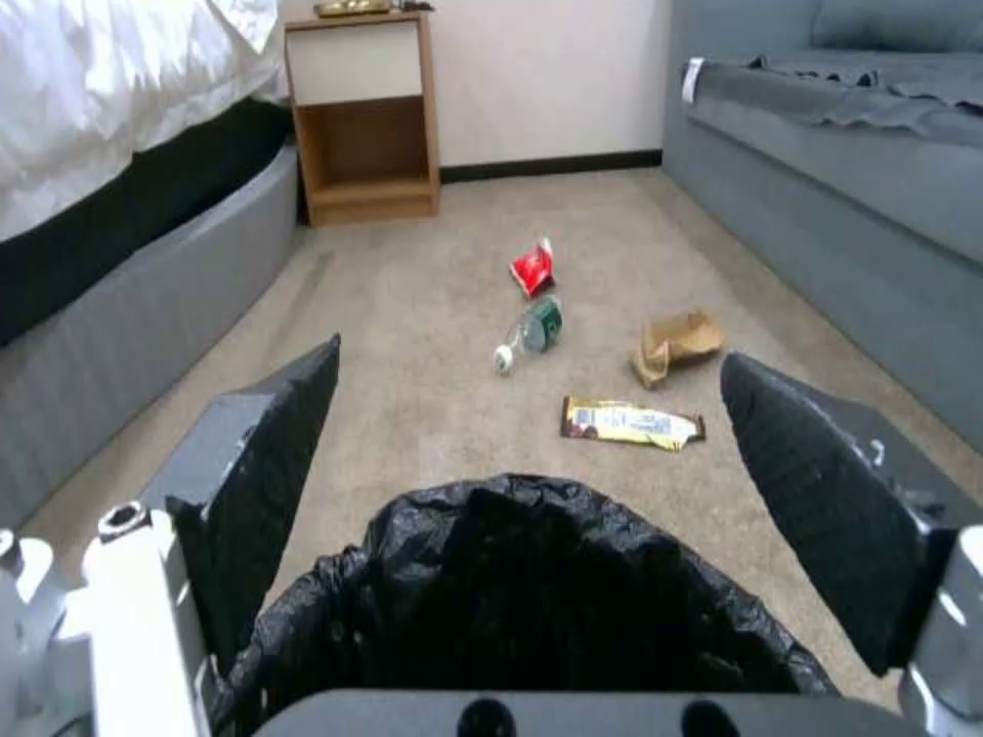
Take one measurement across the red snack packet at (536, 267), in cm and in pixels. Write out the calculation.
Real span ≈ 9.4 cm
Edge pixels: (517, 281), (552, 257)
Span in the image = √((552 - 517)² + (281 - 257)²) = 42 px
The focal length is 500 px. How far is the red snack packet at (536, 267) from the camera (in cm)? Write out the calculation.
Depth = focal length × real span / span in the image = 500 × 9.4 / 42 = 111.9 cm
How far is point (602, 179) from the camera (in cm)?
177.7
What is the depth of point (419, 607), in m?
0.238
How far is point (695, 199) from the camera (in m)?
1.548
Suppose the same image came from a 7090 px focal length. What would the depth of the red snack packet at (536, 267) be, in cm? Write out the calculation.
Depth = focal length × real span / span in the image = 7090 × 9.4 / 42 = 1586.8 cm
